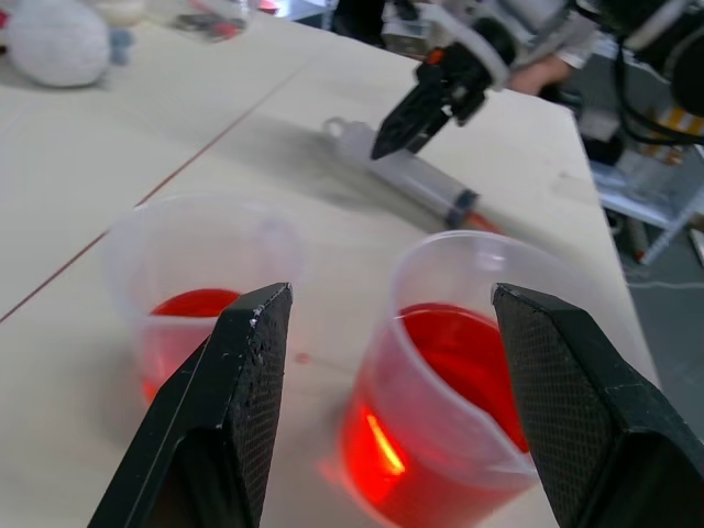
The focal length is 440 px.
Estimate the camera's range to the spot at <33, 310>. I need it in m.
0.228 m
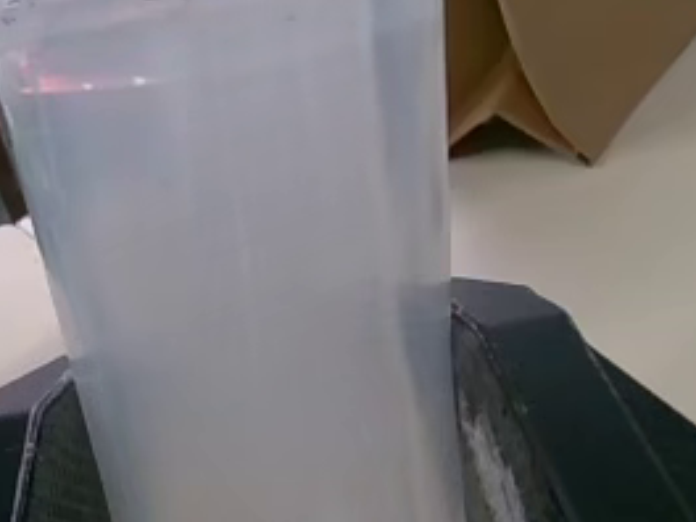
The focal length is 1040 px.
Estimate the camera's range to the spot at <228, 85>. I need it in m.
0.075 m
